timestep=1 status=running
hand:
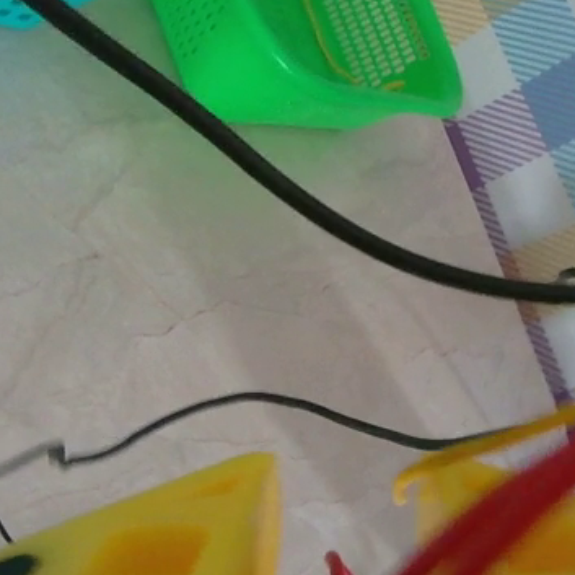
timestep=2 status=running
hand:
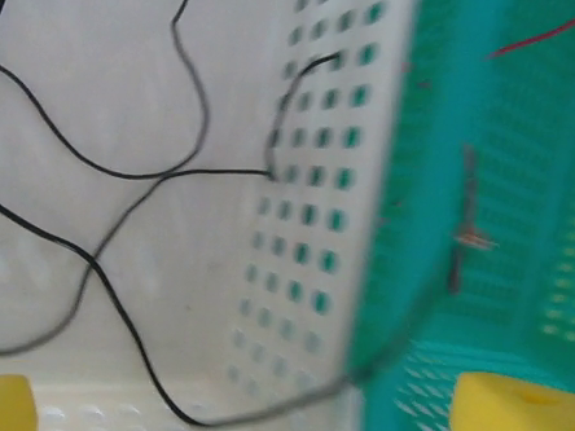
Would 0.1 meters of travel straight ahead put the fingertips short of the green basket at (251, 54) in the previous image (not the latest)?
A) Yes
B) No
A) Yes
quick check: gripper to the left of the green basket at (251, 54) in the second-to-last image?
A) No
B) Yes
A) No
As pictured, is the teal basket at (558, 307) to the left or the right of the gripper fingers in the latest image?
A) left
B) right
B) right
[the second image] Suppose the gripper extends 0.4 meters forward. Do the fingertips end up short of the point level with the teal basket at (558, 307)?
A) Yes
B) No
B) No
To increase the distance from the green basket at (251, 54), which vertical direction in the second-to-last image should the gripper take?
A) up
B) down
B) down
